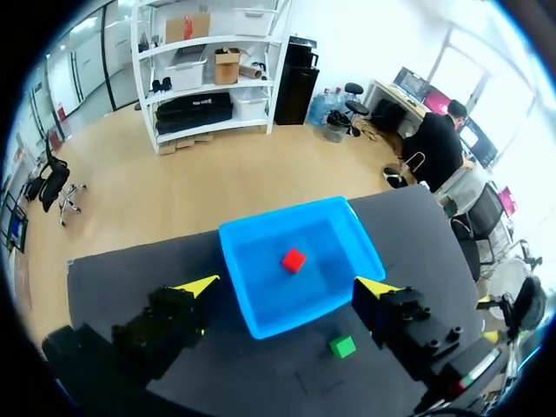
Query: From where this photo was taken, how far away is the point at (143, 169), in m? Digits only.
Result: 1.21
Query: So how far away from us is the point at (168, 185) in this picture, in m? Digits only.
Result: 1.19
Query: Along the camera's optical axis, how much farther is the point at (376, 137) than the point at (334, 90), in m? Digits only.
Result: 0.40
Query: Is the point at (371, 136) more remote from the camera than the point at (193, 126)?
Result: Yes.
Query: What is the distance between the camera and the point at (168, 180), in m? Digits only.
Result: 1.21
